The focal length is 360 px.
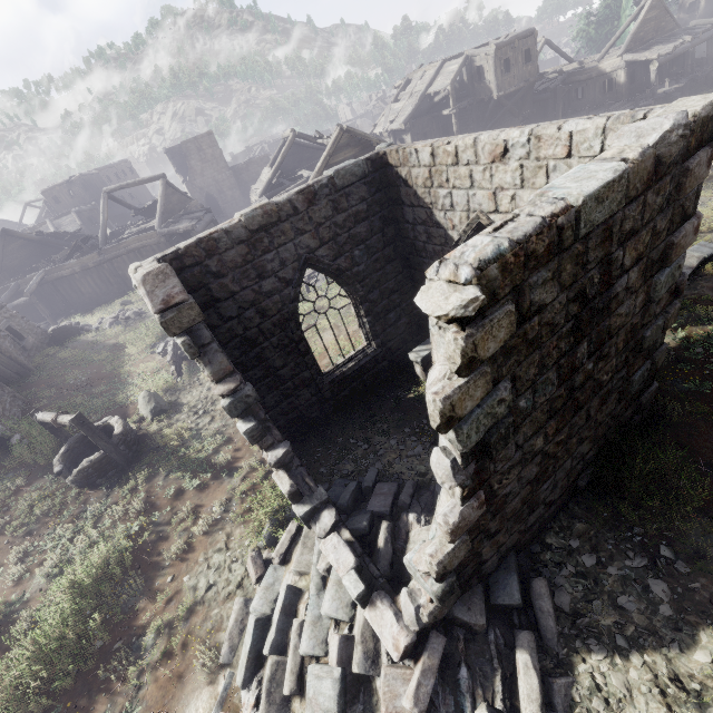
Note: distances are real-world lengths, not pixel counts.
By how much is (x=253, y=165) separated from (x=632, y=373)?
173 ft

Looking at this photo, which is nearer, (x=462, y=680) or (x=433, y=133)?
(x=462, y=680)

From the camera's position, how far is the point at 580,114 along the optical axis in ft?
102

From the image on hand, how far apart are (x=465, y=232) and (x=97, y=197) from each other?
57950 millimetres

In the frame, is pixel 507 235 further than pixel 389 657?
No

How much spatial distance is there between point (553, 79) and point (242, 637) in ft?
145

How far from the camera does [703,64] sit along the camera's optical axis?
97.8 ft

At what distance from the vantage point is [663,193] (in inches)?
149

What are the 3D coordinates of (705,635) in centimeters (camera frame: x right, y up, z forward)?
(402, -321, 411)

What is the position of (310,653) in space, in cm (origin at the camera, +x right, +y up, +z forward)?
(-61, -393, 472)

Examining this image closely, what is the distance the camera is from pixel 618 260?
3752mm

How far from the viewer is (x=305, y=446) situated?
8.98m

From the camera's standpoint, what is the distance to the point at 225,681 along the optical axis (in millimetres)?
5215

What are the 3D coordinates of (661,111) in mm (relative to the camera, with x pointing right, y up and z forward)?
(3310, 2657, 3873)

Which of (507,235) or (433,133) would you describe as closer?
(507,235)

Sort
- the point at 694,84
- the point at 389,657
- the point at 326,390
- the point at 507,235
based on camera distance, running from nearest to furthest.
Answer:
the point at 507,235 < the point at 389,657 < the point at 326,390 < the point at 694,84

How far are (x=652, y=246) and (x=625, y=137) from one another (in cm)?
131

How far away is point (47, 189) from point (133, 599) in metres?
57.8

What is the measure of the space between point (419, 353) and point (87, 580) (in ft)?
27.8

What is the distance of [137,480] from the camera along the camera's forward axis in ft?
30.7

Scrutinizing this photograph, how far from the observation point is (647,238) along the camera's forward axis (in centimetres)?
396

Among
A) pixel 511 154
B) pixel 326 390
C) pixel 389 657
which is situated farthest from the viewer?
pixel 326 390

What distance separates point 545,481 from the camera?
4.91 m
